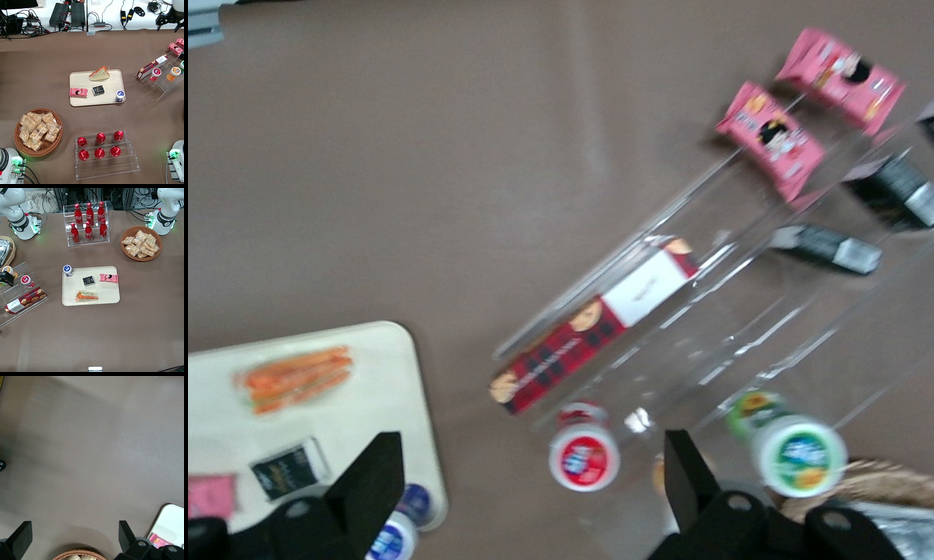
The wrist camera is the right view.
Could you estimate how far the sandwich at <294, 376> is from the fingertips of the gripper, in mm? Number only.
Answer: 449
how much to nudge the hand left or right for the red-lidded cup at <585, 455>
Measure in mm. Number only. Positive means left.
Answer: -25
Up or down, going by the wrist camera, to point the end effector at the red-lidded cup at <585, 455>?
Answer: down
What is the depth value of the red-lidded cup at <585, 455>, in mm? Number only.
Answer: 382
